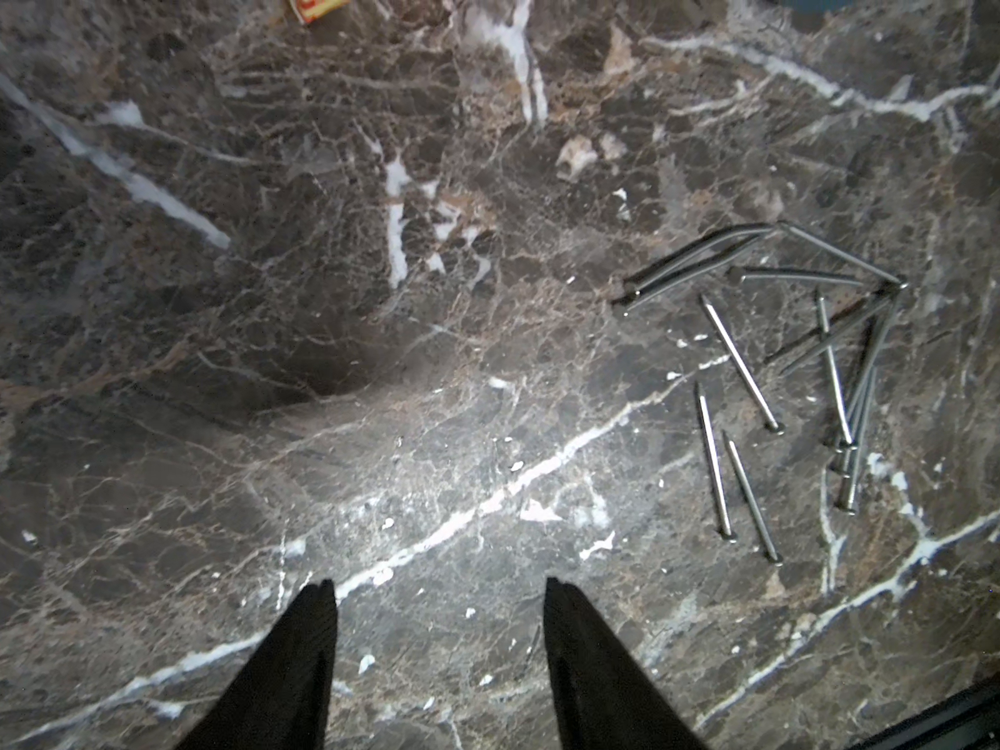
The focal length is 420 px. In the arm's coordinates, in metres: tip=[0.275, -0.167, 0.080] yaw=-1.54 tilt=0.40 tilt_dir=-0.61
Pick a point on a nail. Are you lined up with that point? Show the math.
Nail: pixel (775, 428)
Spot straight below the gripper: (399, 480)
Gap right in the image ≈ 0.170 m
Gap up in the image ≈ 0.008 m
Image right, in the arm's axes = (cos(yaw), sin(yaw)) = (cos(-1.54), sin(-1.54)) = (0.031, -1.000)
Image up, in the arm's axes = (-sin(yaw), cos(yaw)) = (1.000, 0.031)
Move = gap right · image right + gap up · image up = 0.170 · (0.031, -1.000) + 0.008 · (1.000, 0.031) = (0.013, -0.170) m
New position = tip + move = (0.275, -0.167) + (0.013, -0.170) = (0.288, -0.337) m
Distance to move = √(0.013² + (-0.170)²) = 0.170 m
Lined up (within 0.02 m)? 0.170 ≥ 0.02, so no
